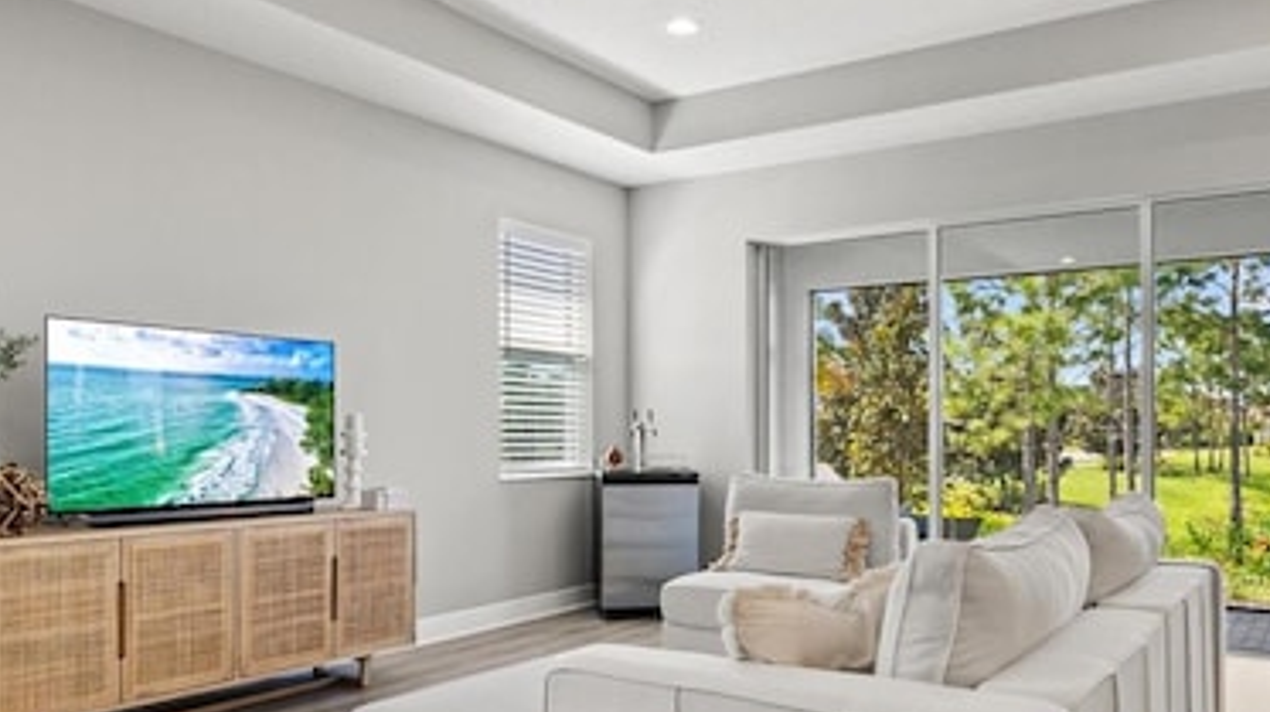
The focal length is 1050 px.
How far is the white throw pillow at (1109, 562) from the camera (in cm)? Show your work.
Opposite edges: (1078, 508), (1098, 604)
Real size ~ 23.6 cm
Size in the image = sqrt((1098 - 1078)**2 + (604 - 508)**2) = 98 px
Distance from the camera = focal length * real size / size in the image = 1050 * 23.6 / 98 = 252.9 cm
